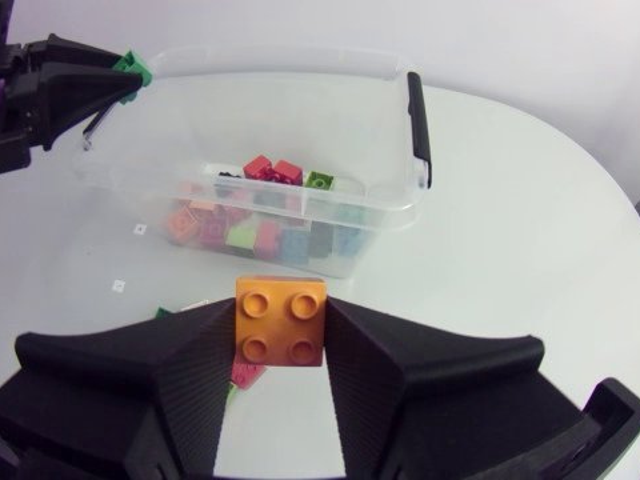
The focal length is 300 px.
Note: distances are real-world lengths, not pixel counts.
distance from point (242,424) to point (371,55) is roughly 37.9 cm
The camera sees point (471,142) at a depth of 43.4 cm.
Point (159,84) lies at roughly 27.1 cm from the camera.
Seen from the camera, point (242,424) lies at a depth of 25.5 cm.
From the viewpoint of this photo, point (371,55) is 24.6 cm away.
